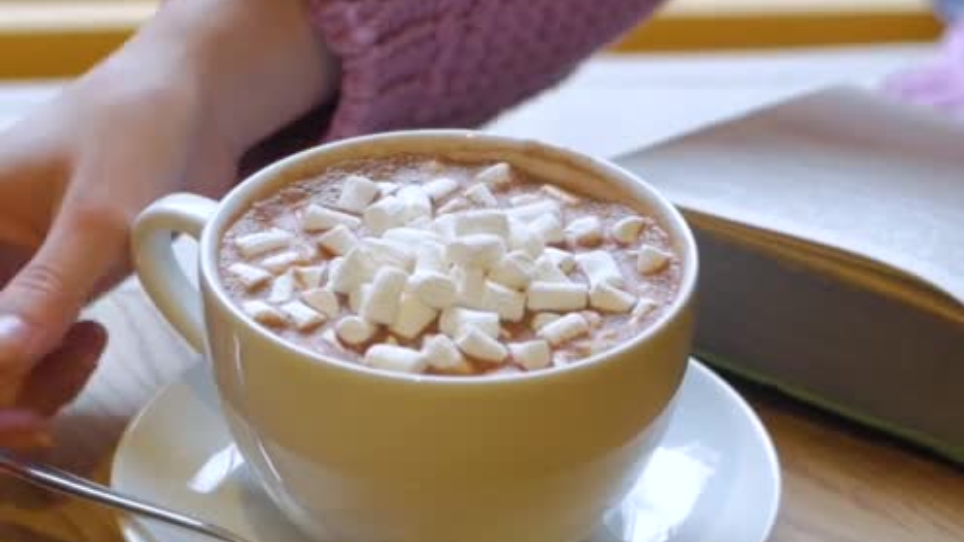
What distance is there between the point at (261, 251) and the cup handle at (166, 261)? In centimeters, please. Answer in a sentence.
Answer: The 3D distance between the point at (261, 251) and the cup handle at (166, 261) comes to 4.5 centimeters.
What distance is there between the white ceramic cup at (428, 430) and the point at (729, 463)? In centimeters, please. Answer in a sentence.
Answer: The 3D distance between the white ceramic cup at (428, 430) and the point at (729, 463) comes to 11.3 centimeters.
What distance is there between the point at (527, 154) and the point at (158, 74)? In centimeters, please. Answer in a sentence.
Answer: The 3D distance between the point at (527, 154) and the point at (158, 74) comes to 11.8 centimeters.
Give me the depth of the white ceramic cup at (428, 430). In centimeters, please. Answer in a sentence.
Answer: The white ceramic cup at (428, 430) lies at roughly 44.9 centimeters from the camera.
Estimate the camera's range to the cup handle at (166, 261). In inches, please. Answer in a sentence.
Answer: The cup handle at (166, 261) is at a depth of 20.5 inches.
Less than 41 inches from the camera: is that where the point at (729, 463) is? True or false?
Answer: True
